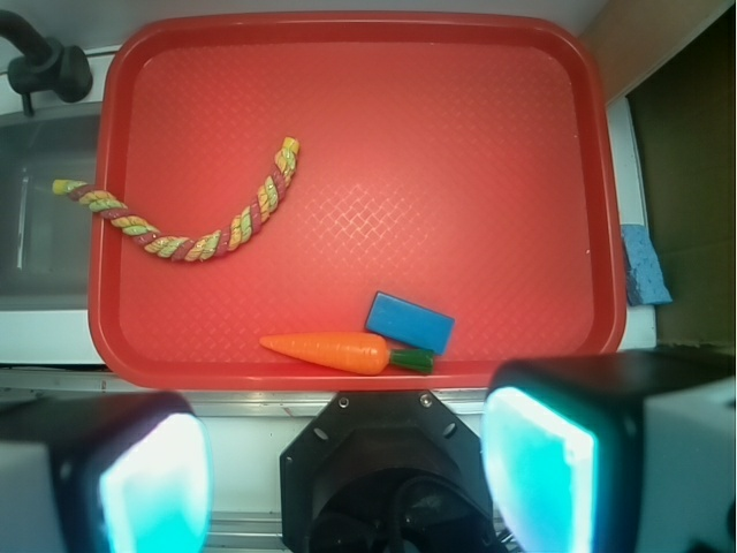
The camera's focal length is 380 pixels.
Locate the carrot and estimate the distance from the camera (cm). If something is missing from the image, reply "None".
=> <334, 351>, 27 cm
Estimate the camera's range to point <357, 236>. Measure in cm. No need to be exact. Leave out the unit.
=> 30
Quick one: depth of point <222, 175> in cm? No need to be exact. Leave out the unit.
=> 30
